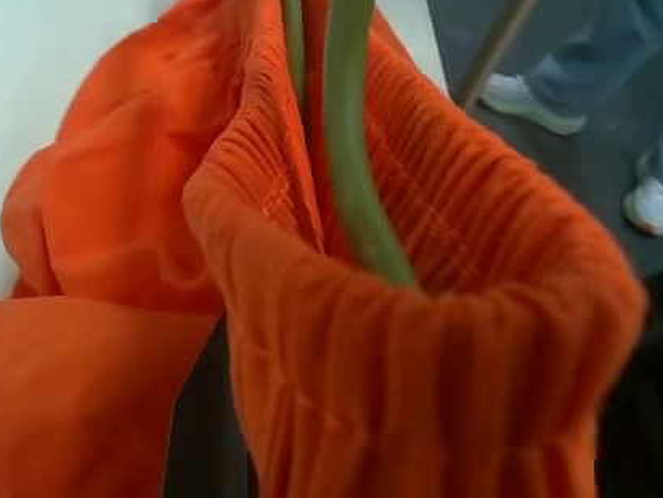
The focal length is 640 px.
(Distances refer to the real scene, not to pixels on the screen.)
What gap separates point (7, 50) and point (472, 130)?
0.28m

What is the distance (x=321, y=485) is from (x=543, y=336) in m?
0.02

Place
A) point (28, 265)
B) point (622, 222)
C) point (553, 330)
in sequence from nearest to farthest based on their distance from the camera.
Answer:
point (553, 330)
point (28, 265)
point (622, 222)

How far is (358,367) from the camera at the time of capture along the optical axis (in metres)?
0.06

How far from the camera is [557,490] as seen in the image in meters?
0.05

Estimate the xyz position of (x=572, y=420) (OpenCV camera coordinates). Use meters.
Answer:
(0.019, 0.014, 0.054)

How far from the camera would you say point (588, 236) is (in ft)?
0.21

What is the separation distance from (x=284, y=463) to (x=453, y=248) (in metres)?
0.03

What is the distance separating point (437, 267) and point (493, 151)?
0.047ft

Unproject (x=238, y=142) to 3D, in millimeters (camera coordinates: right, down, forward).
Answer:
(-12, -14, 79)

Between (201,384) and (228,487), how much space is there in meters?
0.01

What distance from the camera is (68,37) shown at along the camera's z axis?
29.6 centimetres

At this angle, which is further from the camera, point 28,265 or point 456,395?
point 28,265

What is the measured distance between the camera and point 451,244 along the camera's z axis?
0.237 ft

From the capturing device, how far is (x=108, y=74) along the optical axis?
0.26 meters

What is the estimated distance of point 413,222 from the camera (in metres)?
0.07

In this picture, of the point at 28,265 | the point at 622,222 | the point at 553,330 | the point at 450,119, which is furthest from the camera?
the point at 622,222

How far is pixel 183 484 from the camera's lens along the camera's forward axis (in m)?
0.07

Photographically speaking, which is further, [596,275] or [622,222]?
[622,222]

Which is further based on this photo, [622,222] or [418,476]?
[622,222]

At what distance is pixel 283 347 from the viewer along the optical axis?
63mm

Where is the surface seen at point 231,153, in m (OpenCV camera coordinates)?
(-0.012, -0.012, 0.077)

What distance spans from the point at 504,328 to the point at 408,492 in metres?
0.02
